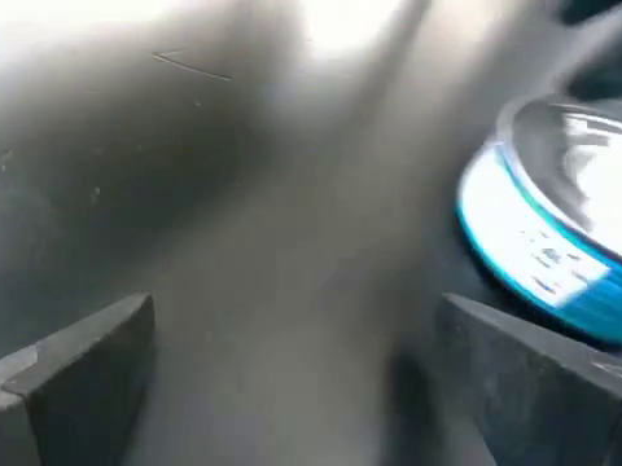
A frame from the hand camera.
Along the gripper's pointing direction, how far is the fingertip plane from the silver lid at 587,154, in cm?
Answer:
~3.2 centimetres
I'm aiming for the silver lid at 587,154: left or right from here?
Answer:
Right
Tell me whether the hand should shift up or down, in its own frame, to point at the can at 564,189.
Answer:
Up
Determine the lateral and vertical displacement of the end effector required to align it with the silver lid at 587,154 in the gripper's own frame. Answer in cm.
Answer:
Right 9.0 centimetres, up 3.6 centimetres
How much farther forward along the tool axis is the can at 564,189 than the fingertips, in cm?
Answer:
~1.6 centimetres
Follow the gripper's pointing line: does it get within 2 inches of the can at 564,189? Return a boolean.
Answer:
False
